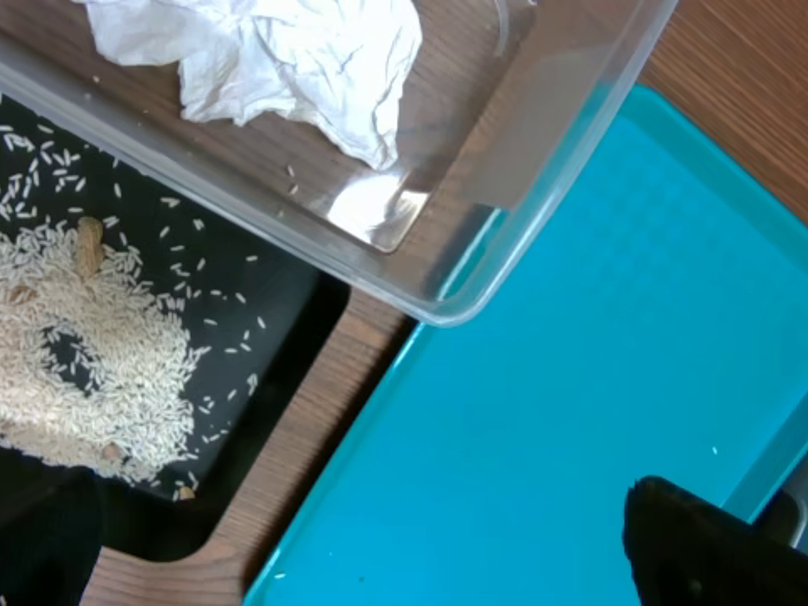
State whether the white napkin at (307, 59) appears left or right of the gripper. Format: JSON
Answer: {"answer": "left"}
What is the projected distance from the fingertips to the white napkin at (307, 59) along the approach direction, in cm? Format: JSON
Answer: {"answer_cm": 21.8}
